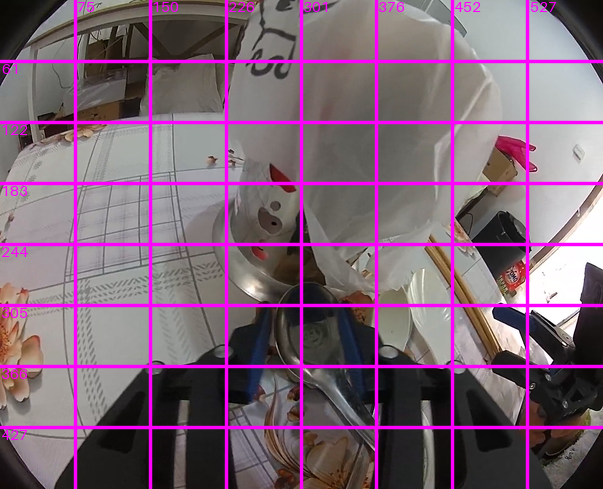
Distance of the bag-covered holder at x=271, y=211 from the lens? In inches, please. 4.2
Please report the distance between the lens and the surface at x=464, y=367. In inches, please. 2.4
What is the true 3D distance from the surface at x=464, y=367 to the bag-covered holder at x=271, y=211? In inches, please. 4.2
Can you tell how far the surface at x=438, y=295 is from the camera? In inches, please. 7.8
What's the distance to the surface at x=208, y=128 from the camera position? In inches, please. 9.4
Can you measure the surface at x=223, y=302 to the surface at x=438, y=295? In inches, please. 7.7
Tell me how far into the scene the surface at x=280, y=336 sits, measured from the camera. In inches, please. 4.3
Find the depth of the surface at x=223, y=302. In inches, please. 5.3
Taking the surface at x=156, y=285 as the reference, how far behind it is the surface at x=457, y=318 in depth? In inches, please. 3.2
